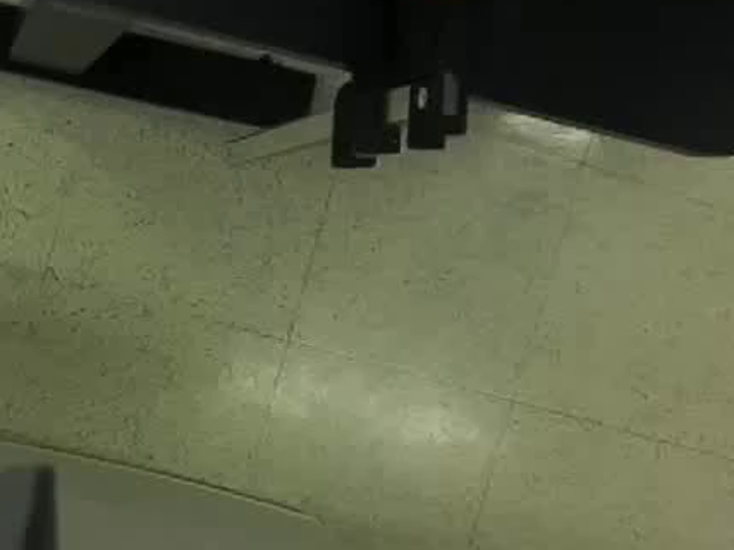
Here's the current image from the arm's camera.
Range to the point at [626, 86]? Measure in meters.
0.640
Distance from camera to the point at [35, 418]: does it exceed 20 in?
yes
